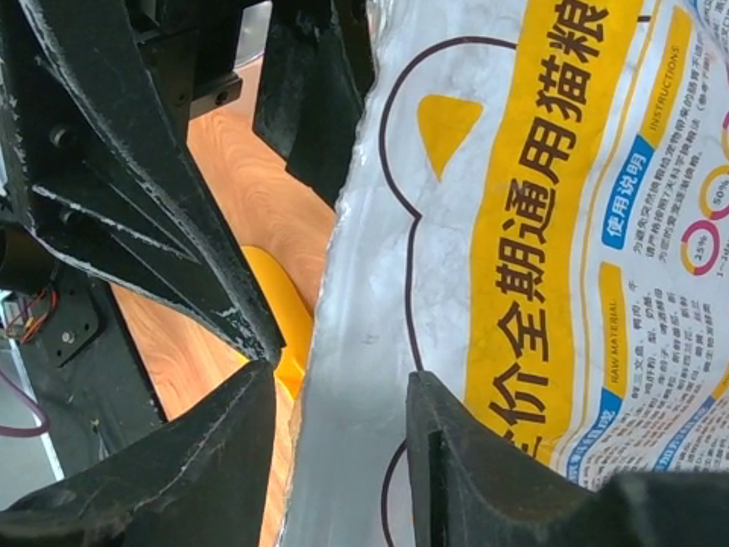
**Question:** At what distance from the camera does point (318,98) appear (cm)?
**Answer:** About 21.0cm.

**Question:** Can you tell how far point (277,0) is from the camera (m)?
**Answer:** About 0.202m.

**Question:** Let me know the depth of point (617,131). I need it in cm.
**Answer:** About 18.4cm.

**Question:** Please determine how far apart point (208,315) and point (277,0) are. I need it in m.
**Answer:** About 0.098m.

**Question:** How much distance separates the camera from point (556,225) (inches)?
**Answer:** About 7.0in.

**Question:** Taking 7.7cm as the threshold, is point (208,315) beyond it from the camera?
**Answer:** Yes.

